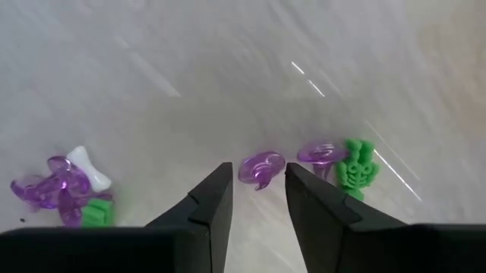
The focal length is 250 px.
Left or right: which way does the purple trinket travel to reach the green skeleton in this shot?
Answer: Right.
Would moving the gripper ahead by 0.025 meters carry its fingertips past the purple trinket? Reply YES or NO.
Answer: YES.
